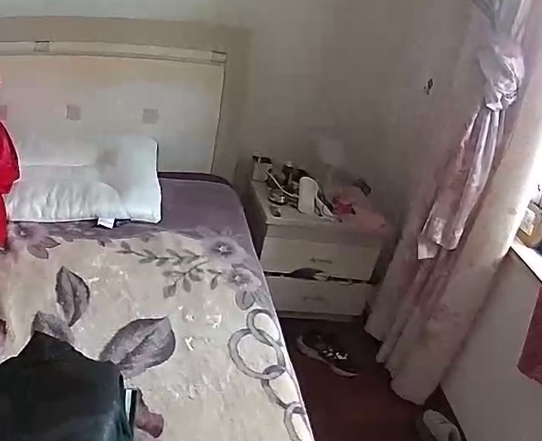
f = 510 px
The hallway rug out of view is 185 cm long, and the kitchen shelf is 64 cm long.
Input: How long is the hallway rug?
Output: The hallway rug is 185 cm long.
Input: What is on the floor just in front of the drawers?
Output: A dark shoe with white stripes
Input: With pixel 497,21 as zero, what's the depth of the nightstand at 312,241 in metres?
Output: 0.69
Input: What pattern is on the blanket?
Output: The blanket has flowers, large leaves and linked rings on it.
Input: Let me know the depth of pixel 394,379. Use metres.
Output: 2.10
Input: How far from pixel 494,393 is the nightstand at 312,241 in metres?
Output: 0.97
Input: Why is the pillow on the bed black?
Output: It isn't black; the pillow is white.
